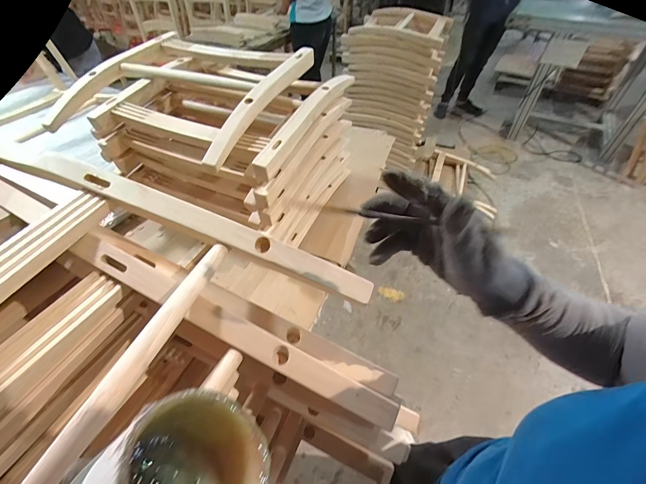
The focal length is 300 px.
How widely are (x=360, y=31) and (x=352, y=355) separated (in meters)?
1.969

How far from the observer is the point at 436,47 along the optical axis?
1.738 meters

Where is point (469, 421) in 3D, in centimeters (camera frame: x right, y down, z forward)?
(58.1, 71.2, 120.8)

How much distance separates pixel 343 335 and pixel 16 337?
1214mm

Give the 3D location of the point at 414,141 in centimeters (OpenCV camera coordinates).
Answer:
(61.0, -67.0, 202.9)

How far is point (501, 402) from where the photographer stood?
1.285m

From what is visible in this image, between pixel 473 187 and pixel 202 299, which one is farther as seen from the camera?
pixel 473 187

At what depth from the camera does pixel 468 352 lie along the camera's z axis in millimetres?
1419

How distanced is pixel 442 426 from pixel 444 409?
7.3 cm

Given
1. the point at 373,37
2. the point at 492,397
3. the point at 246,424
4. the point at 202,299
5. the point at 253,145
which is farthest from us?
the point at 373,37

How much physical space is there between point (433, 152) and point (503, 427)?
1.868 metres

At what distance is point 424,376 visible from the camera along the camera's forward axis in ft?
4.410

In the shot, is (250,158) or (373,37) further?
(373,37)

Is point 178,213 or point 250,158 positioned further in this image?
point 250,158

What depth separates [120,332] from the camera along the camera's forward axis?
425 mm

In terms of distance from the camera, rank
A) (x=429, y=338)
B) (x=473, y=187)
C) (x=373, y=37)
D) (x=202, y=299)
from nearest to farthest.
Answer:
(x=202, y=299) → (x=429, y=338) → (x=373, y=37) → (x=473, y=187)

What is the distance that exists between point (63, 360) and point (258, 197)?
0.375m

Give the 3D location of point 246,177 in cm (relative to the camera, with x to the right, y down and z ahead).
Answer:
(-15.4, -13.0, 61.1)

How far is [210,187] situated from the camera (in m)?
0.736

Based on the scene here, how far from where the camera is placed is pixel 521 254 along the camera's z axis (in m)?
2.002

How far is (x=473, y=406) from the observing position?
1.260 m

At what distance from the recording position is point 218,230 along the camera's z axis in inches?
15.22

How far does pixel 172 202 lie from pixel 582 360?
0.504 m
